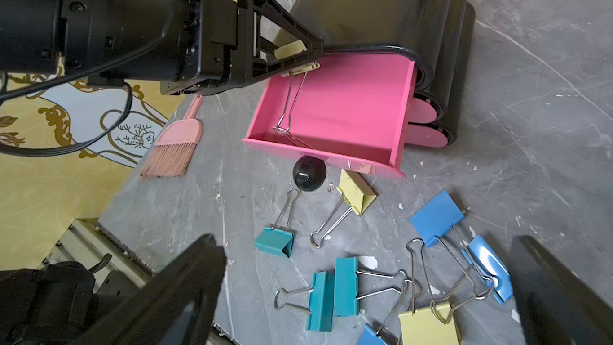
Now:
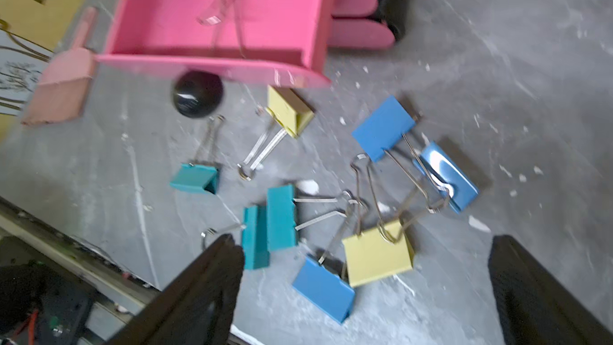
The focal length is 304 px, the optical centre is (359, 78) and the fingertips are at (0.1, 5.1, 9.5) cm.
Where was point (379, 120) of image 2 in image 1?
[433, 210]
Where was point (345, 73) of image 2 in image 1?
[405, 165]
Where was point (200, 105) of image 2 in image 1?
[310, 181]
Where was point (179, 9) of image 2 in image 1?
[296, 108]
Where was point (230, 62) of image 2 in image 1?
[337, 155]
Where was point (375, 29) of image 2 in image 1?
[432, 133]
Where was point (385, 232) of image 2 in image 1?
[436, 312]
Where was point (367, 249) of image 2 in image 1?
[420, 327]
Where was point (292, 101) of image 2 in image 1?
[360, 184]
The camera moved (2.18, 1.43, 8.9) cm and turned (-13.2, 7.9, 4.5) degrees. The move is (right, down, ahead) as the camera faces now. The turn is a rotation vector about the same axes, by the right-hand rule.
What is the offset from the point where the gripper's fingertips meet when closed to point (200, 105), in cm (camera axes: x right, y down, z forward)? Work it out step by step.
Match in image 1: (310, 181)
Lens distortion: small
With the camera's turn undone = (310, 181) rotated by (13.2, -7.9, -4.5) degrees = (275, 114)
Shift in x = 275 - 200 = 75 px
Pixels from centre = 275 - 359 = -84 px
Depth = (focal length · move right - pixels from centre · move ahead) / shift = (304 · 2.18 - (-84) · 8.9) / 75 = (662.72 - (-747.6)) / 75 = 1410.32 / 75 = 18.8 cm
Right of the camera = (x - centre x) · depth / focal length = (200 - 359) · 18.8 / 304 = -9.8 cm
Down from the camera = (y - centre y) · depth / focal length = (105 - 78) · 18.8 / 304 = 1.7 cm
Offset = (right, down, depth) - fingertips = (-9.8, 1.7, 18.8) - (0.1, 5.1, 9.5) = (-9.9, -3.4, 9.3) cm
Is that point where the fingertips would close? no
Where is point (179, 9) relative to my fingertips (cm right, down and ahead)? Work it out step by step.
Match in image 1: (296, 108)
Lens distortion: small
With the camera's turn undone = (296, 108) rotated by (13.2, -7.9, -4.5) degrees = (250, 44)
Shift in x = 250 - 179 = 71 px
Pixels from centre = 250 - 359 = -109 px
Depth = (focal length · move right - pixels from centre · move ahead) / shift = (304 · 2.18 - (-109) · 8.9) / 71 = (662.72 - (-970.1)) / 71 = 1632.82 / 71 = 23.0 cm
Right of the camera ≈ -13.7 cm
Down from the camera ≈ -4.8 cm
Offset = (right, down, depth) - fingertips = (-13.7, -4.8, 23.0) - (0.1, 5.1, 9.5) = (-13.8, -9.9, 13.5) cm
Is that point where the fingertips would close? no
